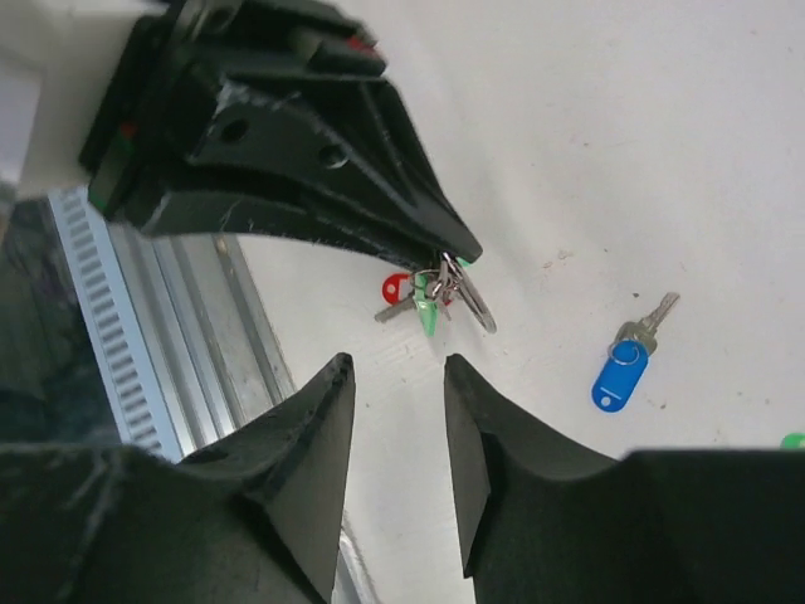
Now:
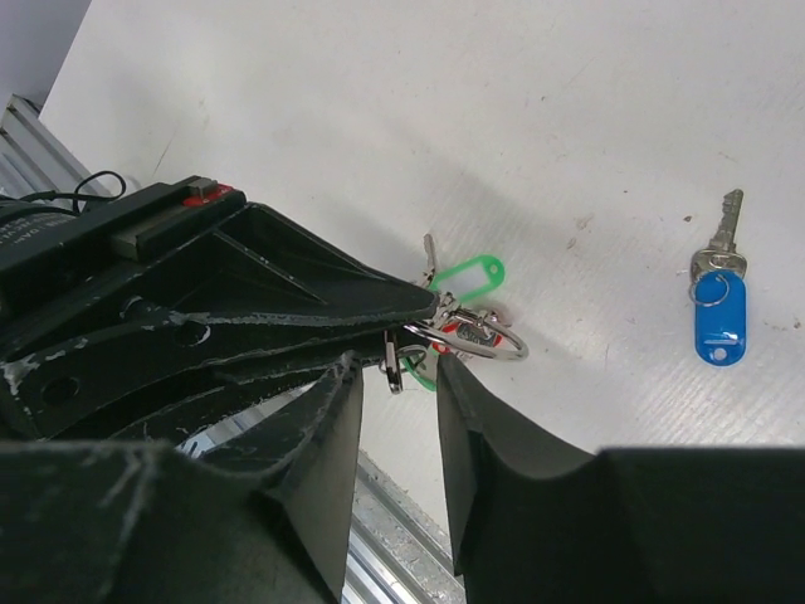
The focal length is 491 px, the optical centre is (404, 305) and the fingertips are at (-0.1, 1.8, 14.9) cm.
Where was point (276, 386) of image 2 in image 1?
[336, 238]
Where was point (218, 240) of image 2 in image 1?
[358, 92]
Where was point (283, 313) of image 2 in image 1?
[392, 188]
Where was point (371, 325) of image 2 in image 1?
[437, 240]
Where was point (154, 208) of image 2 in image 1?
[330, 27]
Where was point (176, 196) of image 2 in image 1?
[345, 31]
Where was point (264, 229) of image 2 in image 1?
[381, 108]
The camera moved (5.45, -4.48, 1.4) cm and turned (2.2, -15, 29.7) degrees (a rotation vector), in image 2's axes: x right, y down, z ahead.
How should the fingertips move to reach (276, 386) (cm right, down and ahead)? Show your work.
Same point in image 1: (336, 238)
Lens distortion: small
Without the rotation = (336, 238) rotated by (-2.2, 15, -29.7) degrees = (440, 266)
Parallax in x = 440 - 276 = 164 px
Pixels from centre = 440 - 404 = 36 px
Depth = (focal length · move right - pixels from centre · move ahead) / parallax = (491 · 5.45 - 36 · 1.4) / 164 = (2675.95 - 50.4) / 164 = 2625.55 / 164 = 16.0 cm
Right of the camera = (x - centre x) · depth / focal length = (276 - 404) · 16.0 / 491 = -4.2 cm
Down from the camera = (y - centre y) · depth / focal length = (386 - 305) · 16.0 / 491 = 2.6 cm
Offset = (right, down, depth) - fingertips = (-4.2, 2.6, 16.0) - (-0.1, 1.8, 14.9) = (-4.1, 0.8, 1.1) cm
Between the fingers? maybe
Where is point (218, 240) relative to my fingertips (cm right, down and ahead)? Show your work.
Same point in image 1: (358, 92)
Lens distortion: small
Without the rotation = (358, 92) rotated by (-2.2, 15, -29.7) degrees = (389, 134)
Parallax in x = 389 - 218 = 171 px
Pixels from centre = 389 - 404 = -15 px
Depth = (focal length · move right - pixels from centre · move ahead) / parallax = (491 · 5.45 - (-15) · 1.4) / 171 = (2675.95 - (-21)) / 171 = 2696.95 / 171 = 15.8 cm
Right of the camera = (x - centre x) · depth / focal length = (218 - 404) · 15.8 / 491 = -6.0 cm
Down from the camera = (y - centre y) · depth / focal length = (240 - 305) · 15.8 / 491 = -2.1 cm
Offset = (right, down, depth) - fingertips = (-6.0, -2.1, 15.8) - (-0.1, 1.8, 14.9) = (-5.9, -3.9, 0.9) cm
Between the fingers? no
